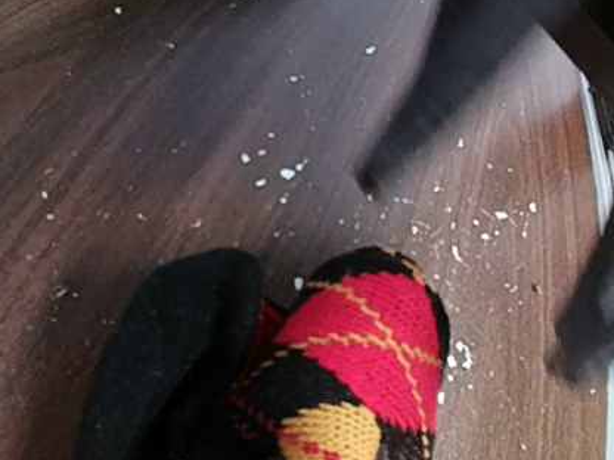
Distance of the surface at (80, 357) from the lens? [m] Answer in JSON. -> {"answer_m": 0.109}
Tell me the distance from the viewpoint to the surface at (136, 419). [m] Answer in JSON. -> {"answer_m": 0.086}
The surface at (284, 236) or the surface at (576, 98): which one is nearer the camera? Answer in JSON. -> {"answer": "surface at (284, 236)"}
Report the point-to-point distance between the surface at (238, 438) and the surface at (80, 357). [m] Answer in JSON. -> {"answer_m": 0.047}
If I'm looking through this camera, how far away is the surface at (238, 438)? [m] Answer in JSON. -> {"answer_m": 0.088}
